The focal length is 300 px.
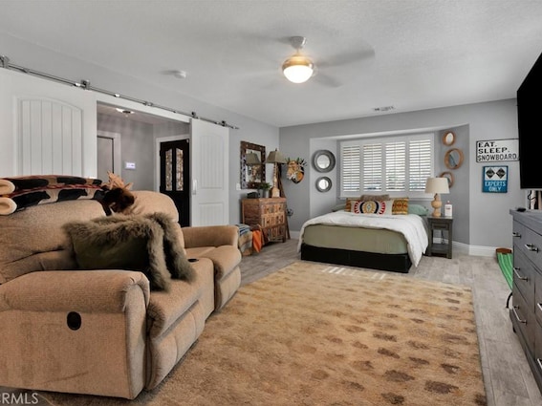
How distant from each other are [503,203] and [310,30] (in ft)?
13.7

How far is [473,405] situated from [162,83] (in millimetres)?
4289

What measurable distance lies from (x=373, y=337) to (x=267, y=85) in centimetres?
321

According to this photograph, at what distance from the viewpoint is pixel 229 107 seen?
16.6 feet

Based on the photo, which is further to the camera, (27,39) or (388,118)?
(388,118)

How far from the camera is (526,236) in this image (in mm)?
1865

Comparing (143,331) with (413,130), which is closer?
(143,331)

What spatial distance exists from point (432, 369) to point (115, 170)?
5.89 meters

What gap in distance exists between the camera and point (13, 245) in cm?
149

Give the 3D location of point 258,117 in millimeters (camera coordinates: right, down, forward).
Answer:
(-239, -1660, 5844)

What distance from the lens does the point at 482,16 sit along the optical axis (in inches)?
91.4

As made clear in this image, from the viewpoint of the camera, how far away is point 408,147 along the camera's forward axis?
5680mm

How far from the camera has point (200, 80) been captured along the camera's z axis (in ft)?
12.5

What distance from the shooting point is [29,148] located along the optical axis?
276cm

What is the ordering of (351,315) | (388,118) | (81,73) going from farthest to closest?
(388,118) → (81,73) → (351,315)

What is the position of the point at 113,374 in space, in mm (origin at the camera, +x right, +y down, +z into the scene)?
(-741, 809, 1420)

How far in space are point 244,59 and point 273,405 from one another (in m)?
3.04

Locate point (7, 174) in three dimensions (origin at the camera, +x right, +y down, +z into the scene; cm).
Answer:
(-227, -25, 261)

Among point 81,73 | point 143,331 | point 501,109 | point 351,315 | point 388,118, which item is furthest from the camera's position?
point 388,118

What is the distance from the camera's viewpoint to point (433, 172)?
541 cm

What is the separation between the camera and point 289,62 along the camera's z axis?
2.88 metres

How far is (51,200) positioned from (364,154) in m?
5.55

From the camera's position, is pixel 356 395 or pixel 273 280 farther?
pixel 273 280
